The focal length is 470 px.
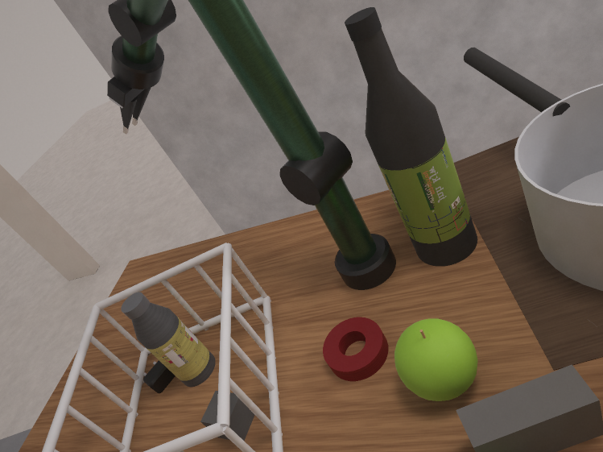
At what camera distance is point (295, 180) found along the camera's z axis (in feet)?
1.683

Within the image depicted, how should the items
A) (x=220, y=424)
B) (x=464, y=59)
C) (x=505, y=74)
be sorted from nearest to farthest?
(x=220, y=424)
(x=505, y=74)
(x=464, y=59)

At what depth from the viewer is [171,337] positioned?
0.563 meters

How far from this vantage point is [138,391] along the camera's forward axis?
63.3 centimetres

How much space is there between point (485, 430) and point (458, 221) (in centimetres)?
23.9

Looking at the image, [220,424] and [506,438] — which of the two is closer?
[506,438]

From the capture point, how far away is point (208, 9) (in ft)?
1.367

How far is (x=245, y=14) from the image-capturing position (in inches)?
16.92

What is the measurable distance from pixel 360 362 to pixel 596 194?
1.090 feet

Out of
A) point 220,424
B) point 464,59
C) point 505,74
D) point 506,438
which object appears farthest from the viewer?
point 464,59

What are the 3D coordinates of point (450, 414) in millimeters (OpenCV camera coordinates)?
(137, 174, 439)

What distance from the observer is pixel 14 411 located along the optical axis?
1.889m

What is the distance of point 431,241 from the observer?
55.0 centimetres

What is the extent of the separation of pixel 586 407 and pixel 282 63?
80.5cm

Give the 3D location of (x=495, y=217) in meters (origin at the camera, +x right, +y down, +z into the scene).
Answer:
(0.242, -0.010, 0.592)

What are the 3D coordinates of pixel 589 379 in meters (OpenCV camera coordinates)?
(0.246, 0.131, 0.409)

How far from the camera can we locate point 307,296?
0.639 metres

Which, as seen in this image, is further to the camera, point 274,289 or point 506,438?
point 274,289

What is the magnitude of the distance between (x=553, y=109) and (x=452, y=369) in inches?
12.10

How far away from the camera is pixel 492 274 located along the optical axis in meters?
0.533

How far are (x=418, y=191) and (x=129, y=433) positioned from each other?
455 millimetres

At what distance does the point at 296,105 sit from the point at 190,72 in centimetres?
61.0
